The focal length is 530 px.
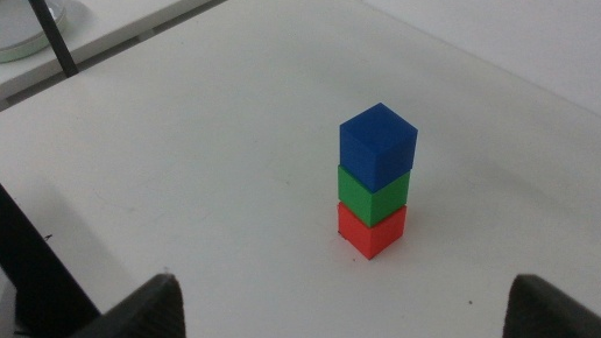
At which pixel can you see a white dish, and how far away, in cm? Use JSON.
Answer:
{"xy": [2, 21], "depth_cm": 86.6}

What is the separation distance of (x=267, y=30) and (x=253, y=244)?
0.398 metres

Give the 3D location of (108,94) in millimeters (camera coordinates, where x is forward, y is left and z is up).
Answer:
(753, 269, 104)

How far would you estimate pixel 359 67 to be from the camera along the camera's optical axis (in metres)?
0.763

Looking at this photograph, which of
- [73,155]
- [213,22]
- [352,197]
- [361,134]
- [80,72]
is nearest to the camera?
[361,134]

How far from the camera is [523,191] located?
0.598m

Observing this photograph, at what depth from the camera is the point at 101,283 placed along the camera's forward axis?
0.551 m

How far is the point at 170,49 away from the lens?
81.6 cm

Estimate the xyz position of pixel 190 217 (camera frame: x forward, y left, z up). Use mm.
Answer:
(601, 125, -55)

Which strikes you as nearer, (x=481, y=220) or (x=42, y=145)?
(x=481, y=220)

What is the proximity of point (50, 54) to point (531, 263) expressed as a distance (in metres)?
0.726

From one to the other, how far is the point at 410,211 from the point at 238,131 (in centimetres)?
24.8

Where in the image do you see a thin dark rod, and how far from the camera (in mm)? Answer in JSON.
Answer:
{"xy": [42, 18], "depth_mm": 693}

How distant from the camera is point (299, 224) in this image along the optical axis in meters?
0.584

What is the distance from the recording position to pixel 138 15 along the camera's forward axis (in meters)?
0.874

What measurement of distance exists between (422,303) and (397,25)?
47.6 centimetres

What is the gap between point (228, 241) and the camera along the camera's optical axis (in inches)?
22.63

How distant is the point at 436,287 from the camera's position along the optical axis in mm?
523

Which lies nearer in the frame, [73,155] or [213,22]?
[73,155]
